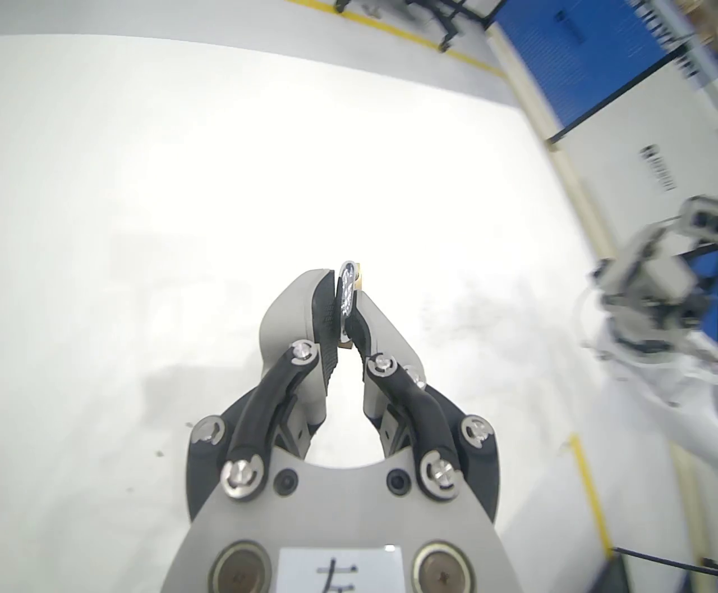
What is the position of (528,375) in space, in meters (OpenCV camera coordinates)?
(0.250, 0.108, 0.365)

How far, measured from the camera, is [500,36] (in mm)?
2567

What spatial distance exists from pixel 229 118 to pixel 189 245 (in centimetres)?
13.7

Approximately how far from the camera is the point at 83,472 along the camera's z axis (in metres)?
0.15

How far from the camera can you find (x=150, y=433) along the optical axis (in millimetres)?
169

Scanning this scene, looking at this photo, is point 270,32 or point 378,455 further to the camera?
point 270,32

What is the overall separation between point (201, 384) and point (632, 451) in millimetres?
3024

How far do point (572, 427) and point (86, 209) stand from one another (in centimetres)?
64.0

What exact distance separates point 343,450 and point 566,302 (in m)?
0.48

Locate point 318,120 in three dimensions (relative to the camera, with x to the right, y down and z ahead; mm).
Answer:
(-34, -200, 298)

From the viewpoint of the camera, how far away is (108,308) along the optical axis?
6.80 inches

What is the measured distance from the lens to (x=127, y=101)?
0.21 meters

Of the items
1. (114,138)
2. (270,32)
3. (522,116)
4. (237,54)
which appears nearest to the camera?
(114,138)

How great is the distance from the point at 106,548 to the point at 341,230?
294 millimetres

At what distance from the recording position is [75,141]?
0.18 meters

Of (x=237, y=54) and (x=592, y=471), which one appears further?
(x=592, y=471)

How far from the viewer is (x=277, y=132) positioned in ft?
0.88

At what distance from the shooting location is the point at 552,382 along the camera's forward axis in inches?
15.43

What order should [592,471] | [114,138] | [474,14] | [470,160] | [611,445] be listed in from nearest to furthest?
[114,138], [470,160], [592,471], [611,445], [474,14]

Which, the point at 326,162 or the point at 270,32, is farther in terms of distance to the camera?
the point at 270,32

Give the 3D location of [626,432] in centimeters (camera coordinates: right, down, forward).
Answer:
(206.3, 100.1, 181.9)

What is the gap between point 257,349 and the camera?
0.21 meters

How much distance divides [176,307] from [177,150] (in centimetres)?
13.4
